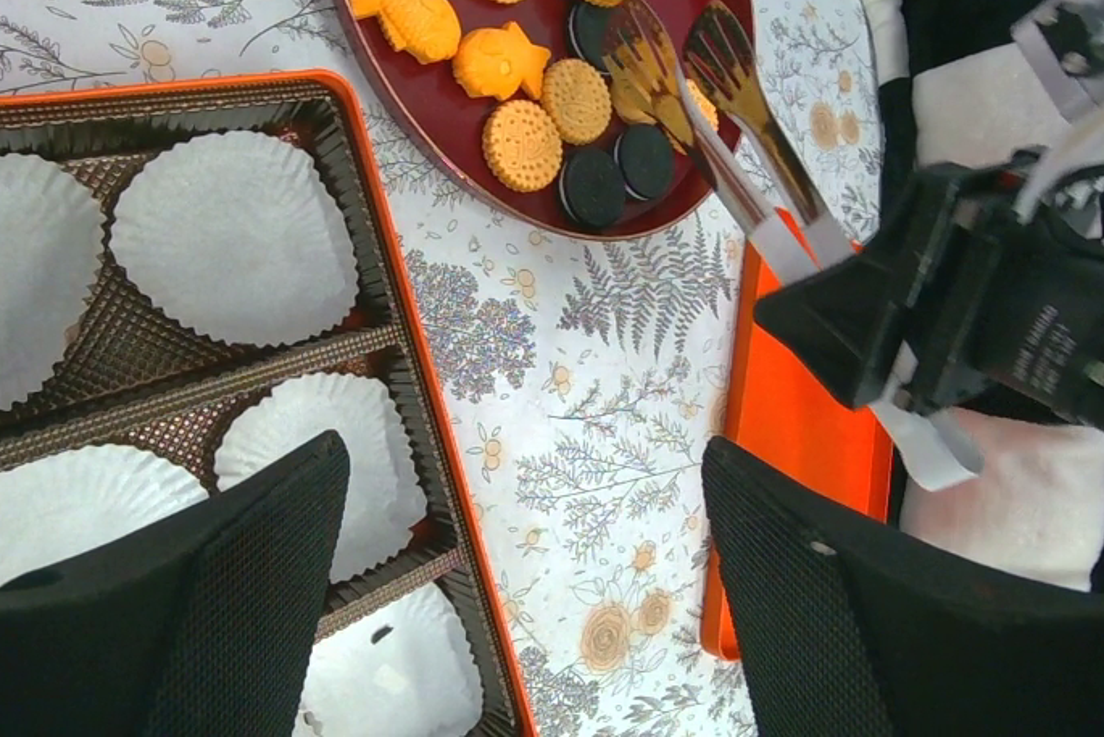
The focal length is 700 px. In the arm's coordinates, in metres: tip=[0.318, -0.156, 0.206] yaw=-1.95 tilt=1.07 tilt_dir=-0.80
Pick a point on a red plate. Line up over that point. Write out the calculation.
Red plate: pixel (435, 112)
Where the gripper would land: (276, 418)
Offset right in the picture ≈ 0.077 m
Offset up in the picture ≈ 0.155 m
Picture right, in the arm's axes = (cos(yaw), sin(yaw)) = (cos(-1.95), sin(-1.95)) = (-0.370, -0.929)
Picture up, in the arm's axes = (-sin(yaw), cos(yaw)) = (0.929, -0.370)
Move = offset right × picture right + offset up × picture up = 0.077 × (-0.370, -0.929) + 0.155 × (0.929, -0.370) = (0.116, -0.129) m
Goal = tip + move = (0.318, -0.156) + (0.116, -0.129) = (0.434, -0.285) m
Length of the move = √(0.116² + (-0.129)²) = 0.173 m
Lined up before the move (within 0.02 m)? 0.173 ≥ 0.02, so no
